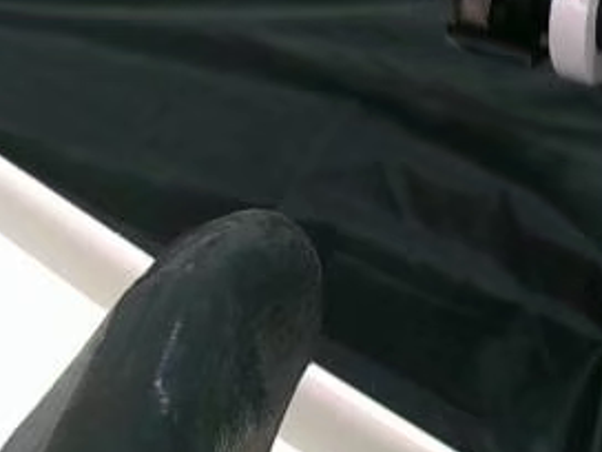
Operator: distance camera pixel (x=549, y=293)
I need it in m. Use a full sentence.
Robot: Measured from the camera, pixel (x=549, y=293) is 0.250 m away.
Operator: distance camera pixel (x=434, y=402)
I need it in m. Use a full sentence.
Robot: Measured from the camera, pixel (x=434, y=402) is 0.220 m away.
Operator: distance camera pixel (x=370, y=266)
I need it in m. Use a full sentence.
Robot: Measured from the camera, pixel (x=370, y=266) is 0.261 m away.
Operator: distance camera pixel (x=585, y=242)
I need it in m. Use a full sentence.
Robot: Measured from the camera, pixel (x=585, y=242) is 0.267 m away.
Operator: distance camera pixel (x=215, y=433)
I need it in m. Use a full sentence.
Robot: Measured from the camera, pixel (x=215, y=433) is 0.068 m away.
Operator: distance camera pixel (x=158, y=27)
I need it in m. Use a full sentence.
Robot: Measured from the camera, pixel (x=158, y=27) is 0.367 m away.
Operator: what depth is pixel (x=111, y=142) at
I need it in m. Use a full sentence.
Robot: Pixel (x=111, y=142) appears at a camera distance of 0.312 m.
